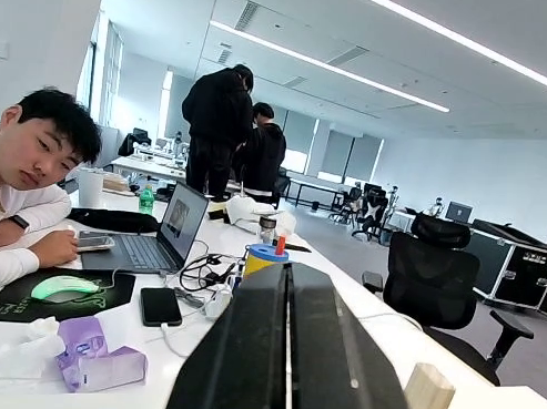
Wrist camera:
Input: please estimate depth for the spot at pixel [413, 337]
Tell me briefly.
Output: Roughly 87.9 centimetres from the viewpoint.
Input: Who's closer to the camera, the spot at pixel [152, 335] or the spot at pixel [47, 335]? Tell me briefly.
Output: Going with the spot at pixel [47, 335].
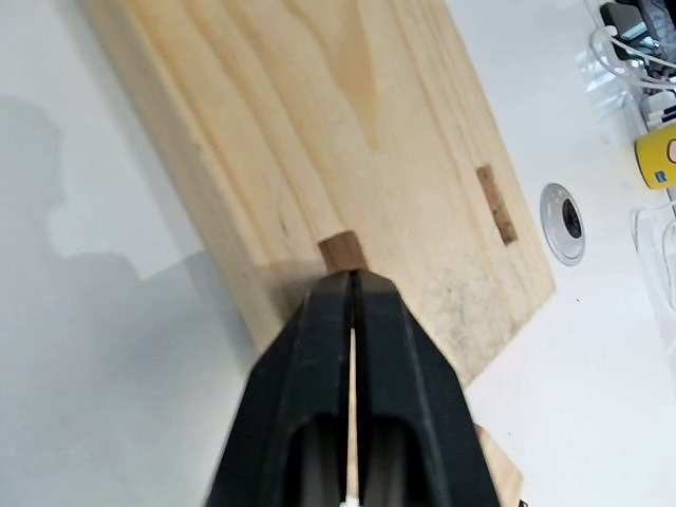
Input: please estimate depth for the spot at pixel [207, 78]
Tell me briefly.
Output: Roughly 8.5 centimetres from the viewpoint.
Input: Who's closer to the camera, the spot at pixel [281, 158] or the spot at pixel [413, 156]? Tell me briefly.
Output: Going with the spot at pixel [281, 158].
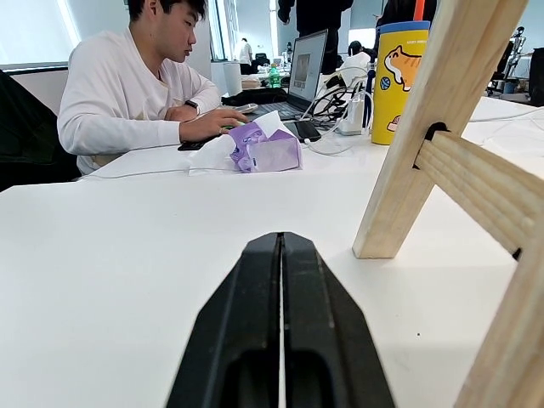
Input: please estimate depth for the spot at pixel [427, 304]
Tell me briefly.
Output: Roughly 18.9 centimetres from the viewpoint.
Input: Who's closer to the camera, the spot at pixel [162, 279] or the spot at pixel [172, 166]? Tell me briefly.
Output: Going with the spot at pixel [162, 279].
